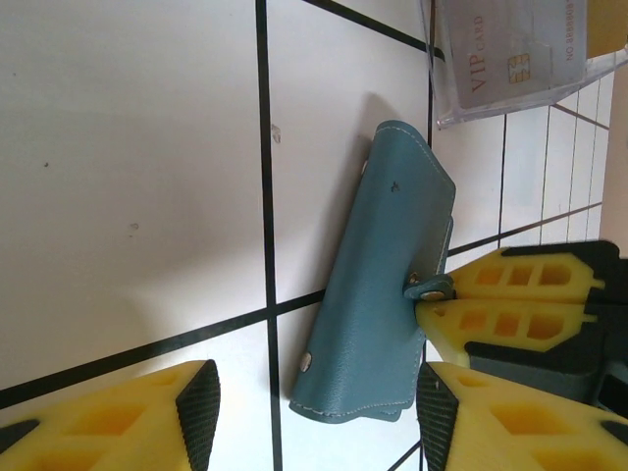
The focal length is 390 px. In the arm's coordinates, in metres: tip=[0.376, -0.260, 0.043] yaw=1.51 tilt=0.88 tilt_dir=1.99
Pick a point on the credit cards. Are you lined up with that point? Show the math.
Credit cards: at (510, 50)
Going straight down, the gripper lands at: (236, 344)
Gap right in the picture ≈ 0.121 m
Gap up in the picture ≈ 0.109 m
Picture right, in the arm's axes = (cos(yaw), sin(yaw)) = (cos(1.51), sin(1.51)) = (0.061, 0.998)
Picture up, in the arm's axes = (-sin(yaw), cos(yaw)) = (-0.998, 0.061)
Move = gap right × picture right + gap up × picture up = 0.121 × (0.061, 0.998) + 0.109 × (-0.998, 0.061) = (-0.101, 0.127) m
New position = tip + move = (0.376, -0.260) + (-0.101, 0.127) = (0.275, -0.133) m
Distance to move = √((-0.101)² + 0.127²) = 0.162 m
Lined up (within 0.02 m)? 0.162 ≥ 0.02, so no
